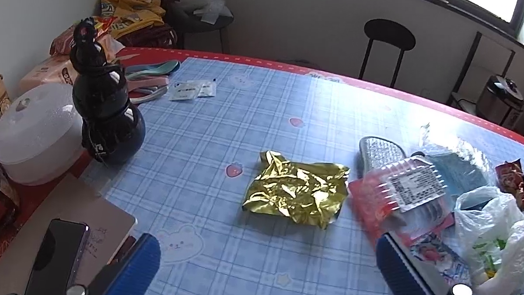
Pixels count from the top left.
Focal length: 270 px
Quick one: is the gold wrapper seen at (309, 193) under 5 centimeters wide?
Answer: No
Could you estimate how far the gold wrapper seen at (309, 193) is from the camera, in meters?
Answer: 0.36 meters
